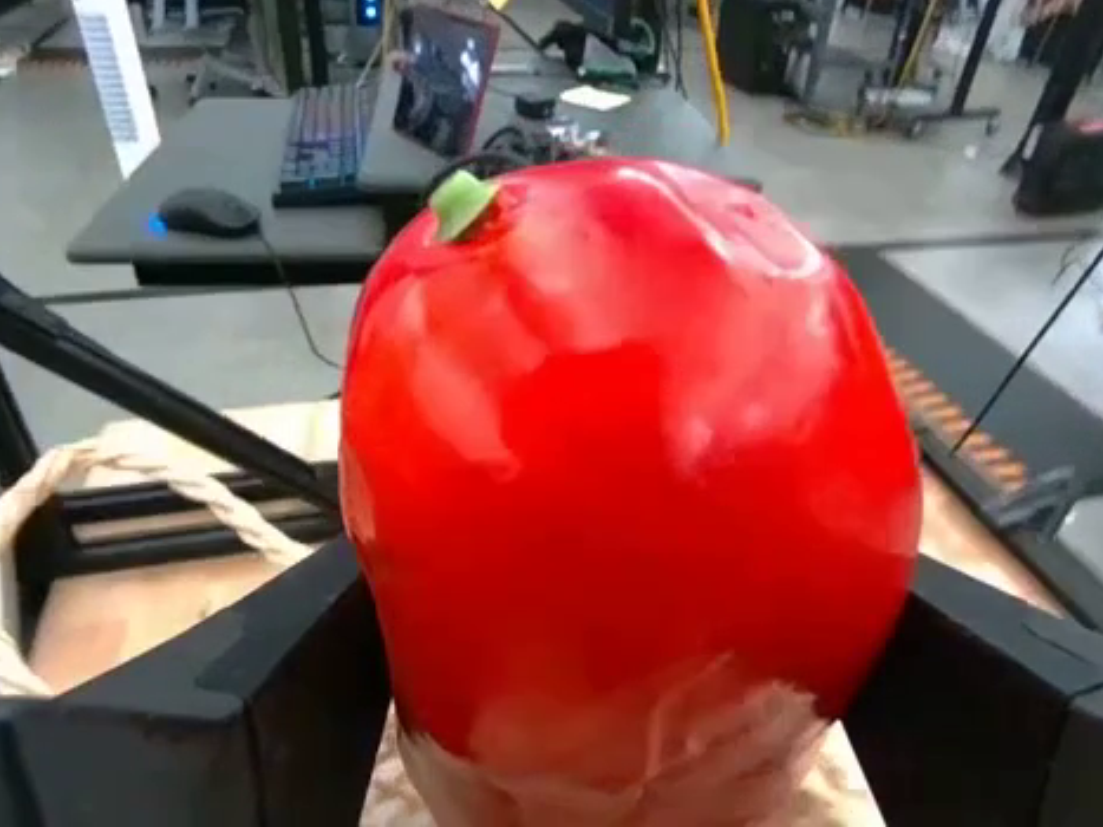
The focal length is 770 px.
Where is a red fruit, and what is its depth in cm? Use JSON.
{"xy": [631, 461], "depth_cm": 6.4}
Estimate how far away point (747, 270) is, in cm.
7.0
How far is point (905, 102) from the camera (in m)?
4.431
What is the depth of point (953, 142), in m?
4.319
